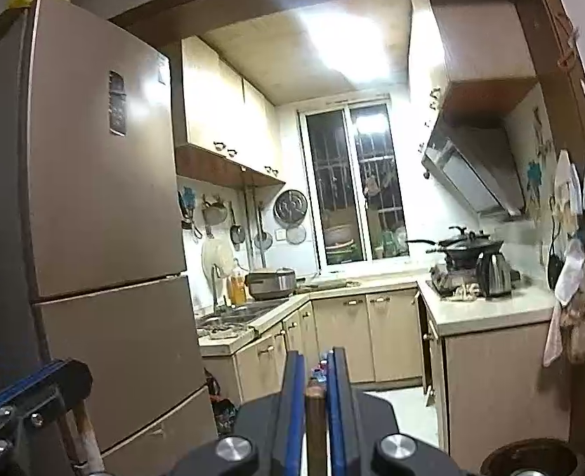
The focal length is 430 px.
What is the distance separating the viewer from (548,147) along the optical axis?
4.787ft

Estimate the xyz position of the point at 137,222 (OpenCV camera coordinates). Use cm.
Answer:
(-40.2, -4.3, 106.5)

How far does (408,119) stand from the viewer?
132.66 inches

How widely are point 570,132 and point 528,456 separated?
120.3 cm

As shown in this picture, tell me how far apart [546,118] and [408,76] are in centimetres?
182.1

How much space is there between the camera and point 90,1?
1.483 m

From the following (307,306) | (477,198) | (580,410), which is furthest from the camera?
(307,306)

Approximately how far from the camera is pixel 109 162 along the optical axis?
980 mm

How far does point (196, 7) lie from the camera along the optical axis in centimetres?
145.3

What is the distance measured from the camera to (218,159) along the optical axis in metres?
2.290

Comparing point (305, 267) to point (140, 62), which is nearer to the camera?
point (140, 62)

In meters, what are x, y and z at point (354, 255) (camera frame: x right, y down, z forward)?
(0.509, 0.144, 3.533)

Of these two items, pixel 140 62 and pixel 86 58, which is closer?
pixel 86 58

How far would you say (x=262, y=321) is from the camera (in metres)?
2.075

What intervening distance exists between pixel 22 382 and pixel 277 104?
11.779 ft

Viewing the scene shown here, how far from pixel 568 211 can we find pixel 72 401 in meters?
1.439

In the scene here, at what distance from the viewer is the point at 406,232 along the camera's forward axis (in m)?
3.453

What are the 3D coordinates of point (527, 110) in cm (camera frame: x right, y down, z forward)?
(101.7, -57.5, 163.0)

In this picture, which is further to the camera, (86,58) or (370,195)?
(370,195)

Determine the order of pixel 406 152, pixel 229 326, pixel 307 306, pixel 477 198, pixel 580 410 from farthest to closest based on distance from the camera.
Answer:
pixel 406 152 → pixel 307 306 → pixel 477 198 → pixel 229 326 → pixel 580 410

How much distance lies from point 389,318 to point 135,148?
2.260 metres

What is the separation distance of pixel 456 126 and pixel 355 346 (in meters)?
1.688

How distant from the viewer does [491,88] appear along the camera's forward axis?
5.042ft
